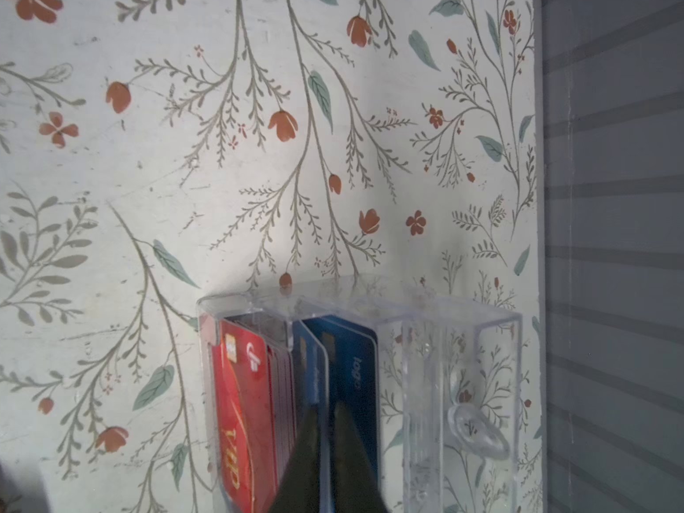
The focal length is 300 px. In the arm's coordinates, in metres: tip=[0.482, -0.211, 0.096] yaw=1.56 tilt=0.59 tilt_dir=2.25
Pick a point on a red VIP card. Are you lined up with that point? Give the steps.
Red VIP card: at (241, 358)
Where the gripper would land: (255, 336)
Offset right in the image ≈ -0.016 m
Offset up in the image ≈ 0.007 m, ignoring height (the point only appears below the landing spot because of the viewpoint)
Image right, in the arm's axes = (cos(yaw), sin(yaw)) = (cos(1.56), sin(1.56)) = (0.011, 1.000)
Image up, in the arm's axes = (-sin(yaw), cos(yaw)) = (-1.000, 0.011)
Move = offset right × image right + offset up × image up = -0.016 × (0.011, 1.000) + 0.007 × (-1.000, 0.011) = (-0.007, -0.016) m
Goal = tip + move = (0.482, -0.211) + (-0.007, -0.016) = (0.475, -0.227) m
Length of the move = √((-0.007)² + (-0.016)²) = 0.017 m
Lined up (within 0.02 m)? 0.017 < 0.02, so yes
